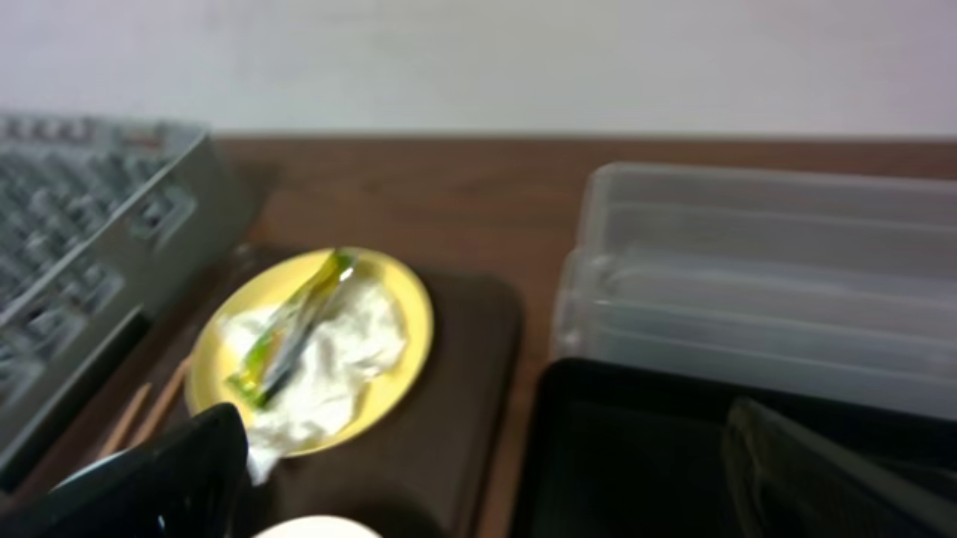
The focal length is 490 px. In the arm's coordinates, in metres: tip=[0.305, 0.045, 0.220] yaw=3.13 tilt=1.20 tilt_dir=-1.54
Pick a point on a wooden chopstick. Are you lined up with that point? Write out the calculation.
Wooden chopstick: pixel (130, 411)
Going straight down, the gripper lands: below the picture
Error right in the picture: about -0.288 m
Error up in the picture: about 0.132 m
Picture right, in the arm's axes = (cos(yaw), sin(yaw)) = (cos(3.13), sin(3.13)) = (-1.000, 0.012)
Picture up, in the arm's axes = (-sin(yaw), cos(yaw)) = (-0.012, -1.000)
Move = error right * picture right + error up * picture up = -0.288 * (-1.000, 0.012) + 0.132 * (-0.012, -1.000) = (0.286, -0.135) m
New position = tip + move = (0.305, 0.045) + (0.286, -0.135) = (0.591, -0.090) m
Length of the move = sqrt(0.286^2 + (-0.135)^2) = 0.316 m
Lined up (within 0.02 m)? 0.316 >= 0.02, so no
